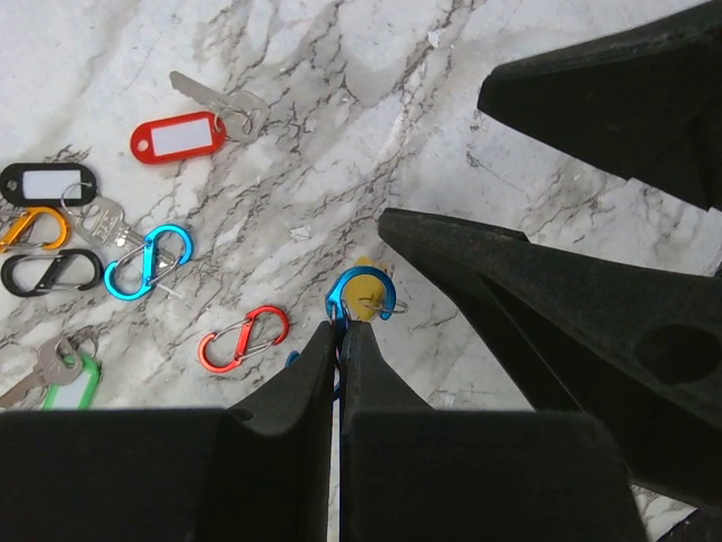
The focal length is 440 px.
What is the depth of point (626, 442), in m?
0.085
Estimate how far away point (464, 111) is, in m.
0.232
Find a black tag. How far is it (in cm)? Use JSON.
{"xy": [28, 185], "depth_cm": 22.2}
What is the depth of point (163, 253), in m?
0.231
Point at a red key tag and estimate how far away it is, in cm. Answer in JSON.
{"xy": [196, 134], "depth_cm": 22.3}
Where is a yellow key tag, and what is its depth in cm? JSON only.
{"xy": [364, 290], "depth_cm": 15.3}
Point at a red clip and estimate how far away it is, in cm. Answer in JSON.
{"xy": [244, 352], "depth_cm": 23.5}
